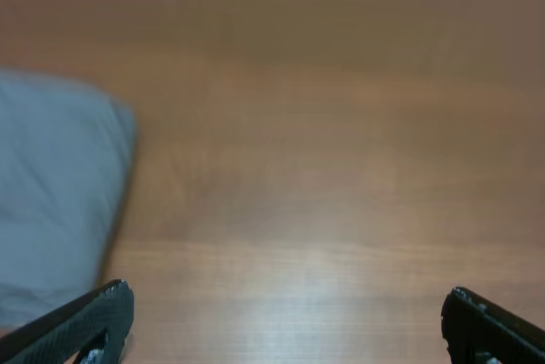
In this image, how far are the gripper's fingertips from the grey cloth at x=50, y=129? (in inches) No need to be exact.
15 in.
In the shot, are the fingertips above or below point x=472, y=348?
Above.
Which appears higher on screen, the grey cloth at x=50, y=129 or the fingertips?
The grey cloth at x=50, y=129.
